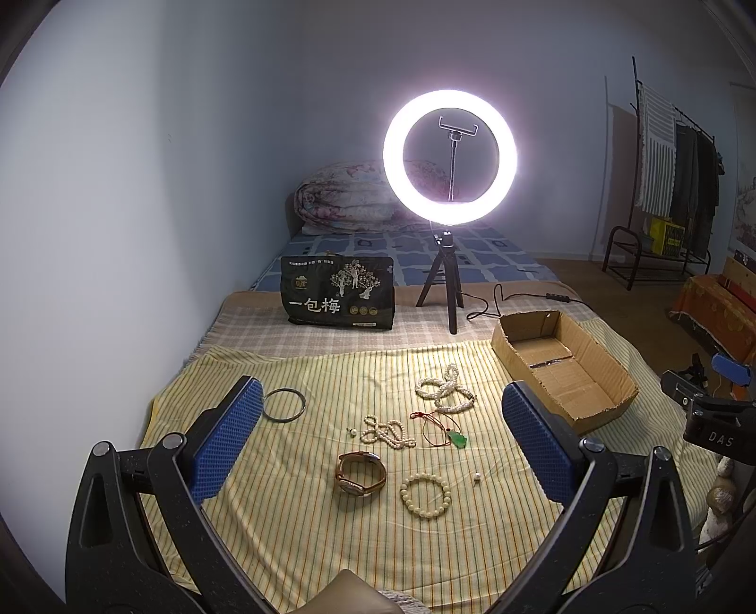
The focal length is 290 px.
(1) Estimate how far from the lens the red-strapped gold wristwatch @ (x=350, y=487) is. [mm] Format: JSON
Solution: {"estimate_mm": 279}
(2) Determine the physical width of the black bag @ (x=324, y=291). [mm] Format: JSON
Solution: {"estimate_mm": 142}
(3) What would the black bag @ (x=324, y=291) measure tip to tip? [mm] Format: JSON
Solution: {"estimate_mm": 237}
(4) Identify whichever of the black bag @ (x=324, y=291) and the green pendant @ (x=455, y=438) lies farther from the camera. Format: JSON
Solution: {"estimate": "black bag"}
